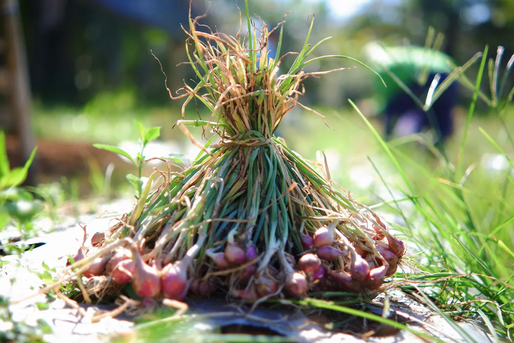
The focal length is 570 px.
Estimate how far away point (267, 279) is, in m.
0.645
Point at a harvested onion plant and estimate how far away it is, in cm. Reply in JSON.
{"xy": [241, 200], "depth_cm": 73.5}
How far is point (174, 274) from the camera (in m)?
0.631
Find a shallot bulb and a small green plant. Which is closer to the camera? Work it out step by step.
Shallot bulb: pixel (144, 278), depth ≈ 62.3 cm
Small green plant: pixel (138, 157), depth ≈ 79.2 cm
Compare the depths: 62.3 < 79.2
Closer to the camera: shallot bulb
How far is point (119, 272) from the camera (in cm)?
65.4
